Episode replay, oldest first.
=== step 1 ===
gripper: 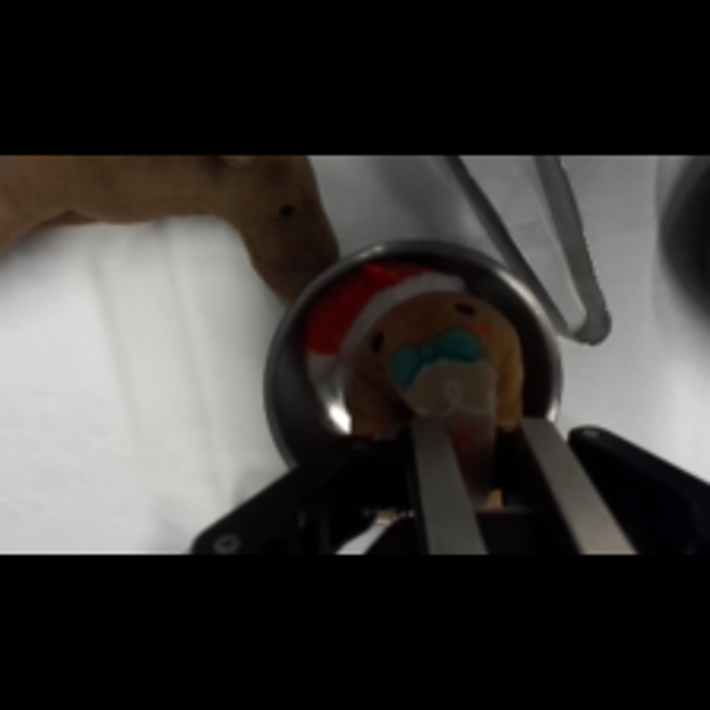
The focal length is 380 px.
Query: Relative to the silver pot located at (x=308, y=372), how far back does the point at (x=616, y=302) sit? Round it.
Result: ~4 cm.
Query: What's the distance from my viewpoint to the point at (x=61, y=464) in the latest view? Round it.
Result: ~23 cm.
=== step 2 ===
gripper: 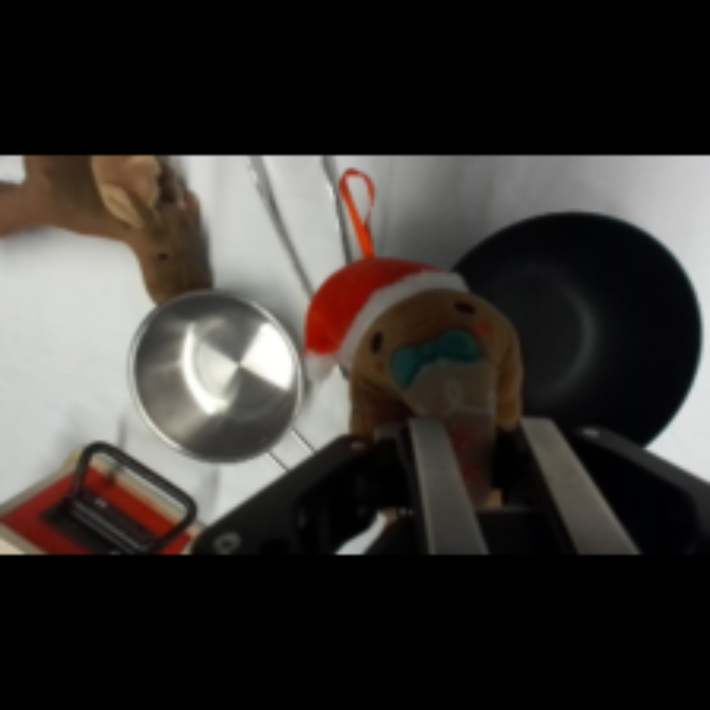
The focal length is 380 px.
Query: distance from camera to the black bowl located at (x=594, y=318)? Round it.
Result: ~29 cm.
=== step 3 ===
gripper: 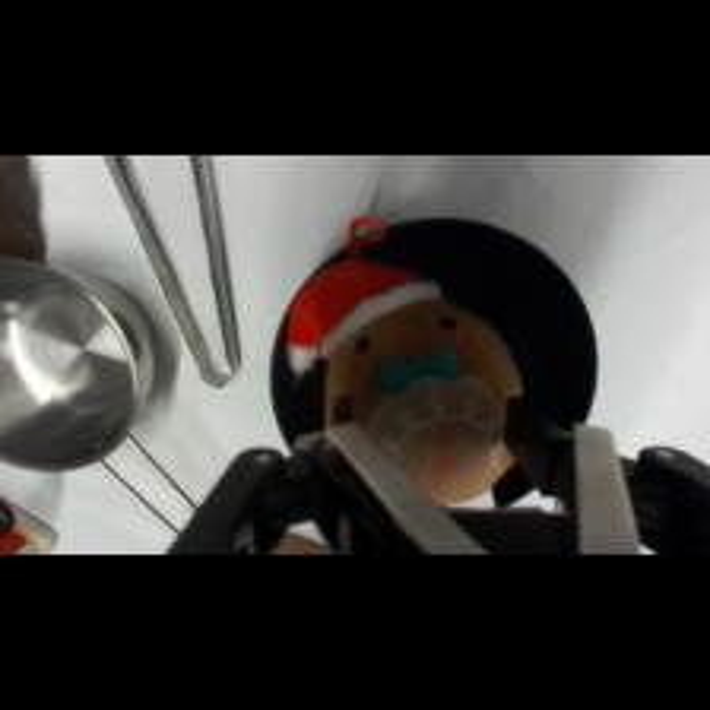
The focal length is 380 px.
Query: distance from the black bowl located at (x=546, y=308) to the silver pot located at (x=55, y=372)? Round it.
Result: ~33 cm.
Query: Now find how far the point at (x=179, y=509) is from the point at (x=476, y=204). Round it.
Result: ~31 cm.
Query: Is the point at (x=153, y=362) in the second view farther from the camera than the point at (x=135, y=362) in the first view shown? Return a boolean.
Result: True
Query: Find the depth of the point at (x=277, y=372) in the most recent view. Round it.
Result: ~21 cm.
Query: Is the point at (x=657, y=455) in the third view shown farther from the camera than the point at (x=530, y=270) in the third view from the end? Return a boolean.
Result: False
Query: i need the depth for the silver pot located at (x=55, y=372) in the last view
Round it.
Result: ~27 cm.
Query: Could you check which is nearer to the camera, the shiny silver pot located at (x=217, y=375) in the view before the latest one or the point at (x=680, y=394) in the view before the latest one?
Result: The point at (x=680, y=394) in the view before the latest one.
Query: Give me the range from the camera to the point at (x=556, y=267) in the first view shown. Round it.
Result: ~21 cm.
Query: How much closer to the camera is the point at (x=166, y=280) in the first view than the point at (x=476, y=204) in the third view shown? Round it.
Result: 3 cm.
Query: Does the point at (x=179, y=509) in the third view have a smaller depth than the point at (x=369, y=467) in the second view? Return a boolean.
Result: False
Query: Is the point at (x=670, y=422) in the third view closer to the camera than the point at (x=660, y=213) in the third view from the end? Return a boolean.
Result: False
